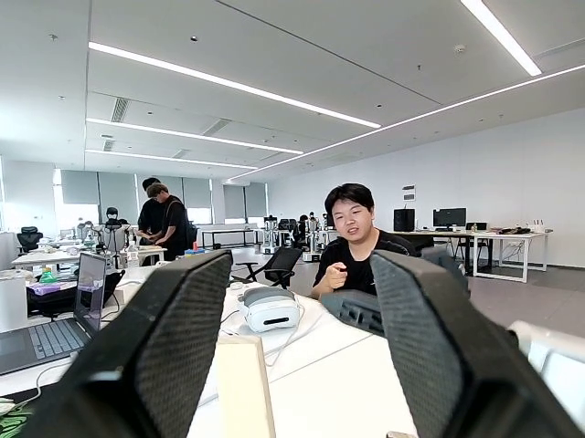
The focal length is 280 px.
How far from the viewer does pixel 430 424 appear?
6.3 centimetres

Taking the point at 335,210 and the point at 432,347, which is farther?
the point at 335,210

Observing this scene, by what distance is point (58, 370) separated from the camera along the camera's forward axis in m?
0.619

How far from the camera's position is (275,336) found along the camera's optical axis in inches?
29.86

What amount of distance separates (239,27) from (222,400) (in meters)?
2.921

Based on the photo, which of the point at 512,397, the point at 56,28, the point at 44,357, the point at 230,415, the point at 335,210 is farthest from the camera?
the point at 56,28

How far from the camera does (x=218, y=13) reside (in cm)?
221.1

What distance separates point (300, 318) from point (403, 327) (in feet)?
2.765

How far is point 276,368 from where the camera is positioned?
1.977 feet

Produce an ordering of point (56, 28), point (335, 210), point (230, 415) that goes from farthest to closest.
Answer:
1. point (56, 28)
2. point (335, 210)
3. point (230, 415)

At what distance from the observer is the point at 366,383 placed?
0.531 metres

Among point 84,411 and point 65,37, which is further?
point 65,37

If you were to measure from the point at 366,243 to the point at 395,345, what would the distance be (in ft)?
3.373

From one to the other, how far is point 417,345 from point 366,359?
0.614 metres

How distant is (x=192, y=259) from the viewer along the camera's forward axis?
0.261 ft

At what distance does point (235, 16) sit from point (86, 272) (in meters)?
2.352

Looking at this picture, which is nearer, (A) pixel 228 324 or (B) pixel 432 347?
(B) pixel 432 347

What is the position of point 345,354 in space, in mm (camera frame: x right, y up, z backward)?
(109, -269, -646)

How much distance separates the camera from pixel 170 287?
0.065 metres

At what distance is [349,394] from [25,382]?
26.54 inches

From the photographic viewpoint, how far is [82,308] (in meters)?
0.871

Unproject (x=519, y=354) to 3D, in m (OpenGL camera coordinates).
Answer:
(0.041, -0.021, -0.051)

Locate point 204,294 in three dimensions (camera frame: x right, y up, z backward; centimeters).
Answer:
(-2.6, -1.5, -7.6)
